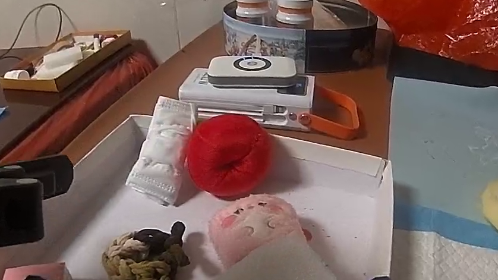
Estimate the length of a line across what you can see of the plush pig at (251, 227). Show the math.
Real span ≈ 6.2 cm
Opposite edges: (210, 241), (296, 213)
Apparent span = √((296 − 210)² + (241 − 213)²) = 90 px
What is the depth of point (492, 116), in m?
0.382
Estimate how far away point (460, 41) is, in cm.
39.7
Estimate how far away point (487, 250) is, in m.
0.240
